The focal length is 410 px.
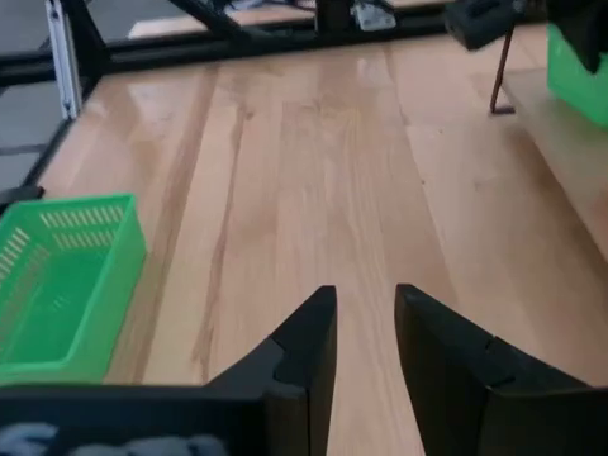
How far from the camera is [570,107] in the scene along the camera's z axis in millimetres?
365

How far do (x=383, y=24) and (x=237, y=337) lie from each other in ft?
1.621

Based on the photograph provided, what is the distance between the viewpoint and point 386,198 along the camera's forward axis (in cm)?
38.6

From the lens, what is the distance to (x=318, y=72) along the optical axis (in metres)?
0.555

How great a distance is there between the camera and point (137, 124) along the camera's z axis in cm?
52.5

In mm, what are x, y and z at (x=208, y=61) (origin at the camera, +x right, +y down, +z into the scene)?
(-141, -247, 616)

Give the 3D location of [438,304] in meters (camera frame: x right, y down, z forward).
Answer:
(0.030, 0.017, 0.090)

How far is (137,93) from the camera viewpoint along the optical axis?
0.580m

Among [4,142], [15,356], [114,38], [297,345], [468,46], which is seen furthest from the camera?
[4,142]

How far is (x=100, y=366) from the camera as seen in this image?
29.9 centimetres

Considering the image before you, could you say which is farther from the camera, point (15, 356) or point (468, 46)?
point (15, 356)

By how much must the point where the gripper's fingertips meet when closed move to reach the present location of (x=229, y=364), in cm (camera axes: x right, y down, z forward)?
(-6.9, 8.0, 19.1)

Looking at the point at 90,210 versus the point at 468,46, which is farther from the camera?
the point at 90,210

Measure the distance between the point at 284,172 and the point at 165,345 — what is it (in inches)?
8.02

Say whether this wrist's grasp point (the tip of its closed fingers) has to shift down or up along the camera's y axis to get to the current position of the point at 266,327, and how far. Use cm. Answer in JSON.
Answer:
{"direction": "down", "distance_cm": 5.7}

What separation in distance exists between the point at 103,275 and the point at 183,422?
298 mm

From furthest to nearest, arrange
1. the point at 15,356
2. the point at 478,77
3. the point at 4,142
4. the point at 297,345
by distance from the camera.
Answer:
the point at 4,142 → the point at 478,77 → the point at 15,356 → the point at 297,345

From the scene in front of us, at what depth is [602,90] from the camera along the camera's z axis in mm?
318

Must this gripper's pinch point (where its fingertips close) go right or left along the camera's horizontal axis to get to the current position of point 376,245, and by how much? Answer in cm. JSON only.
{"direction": "right", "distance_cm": 4.7}

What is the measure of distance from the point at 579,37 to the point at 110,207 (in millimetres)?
383

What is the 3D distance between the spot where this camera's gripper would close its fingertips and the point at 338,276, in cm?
22.9

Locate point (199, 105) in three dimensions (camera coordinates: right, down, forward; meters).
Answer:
(-0.134, -0.158, 0.538)

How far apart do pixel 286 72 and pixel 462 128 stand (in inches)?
10.07

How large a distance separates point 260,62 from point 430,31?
9.84 inches

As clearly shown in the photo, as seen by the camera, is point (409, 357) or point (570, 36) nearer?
point (409, 357)

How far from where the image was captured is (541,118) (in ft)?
1.187

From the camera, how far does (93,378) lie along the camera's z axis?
288 mm
